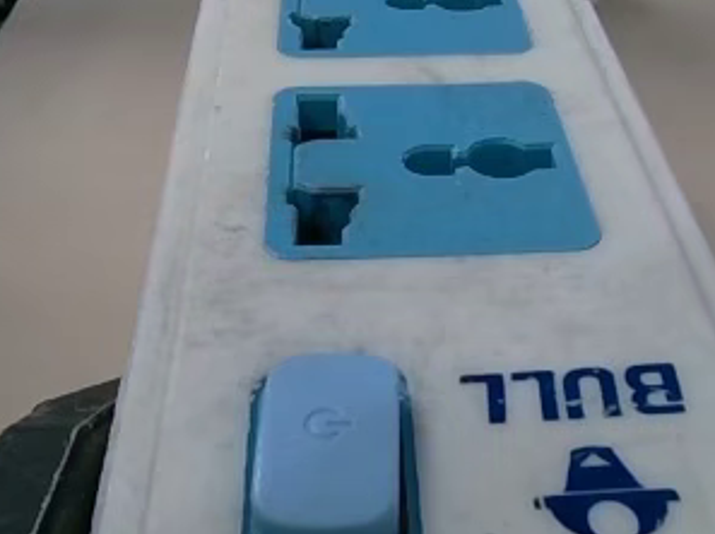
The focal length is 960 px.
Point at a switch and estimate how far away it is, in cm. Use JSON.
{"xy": [323, 491], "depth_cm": 6.4}
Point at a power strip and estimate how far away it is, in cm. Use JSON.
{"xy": [468, 523], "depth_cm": 6.5}
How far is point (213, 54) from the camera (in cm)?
11.6
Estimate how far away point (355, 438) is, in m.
0.066
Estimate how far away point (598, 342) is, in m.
0.075
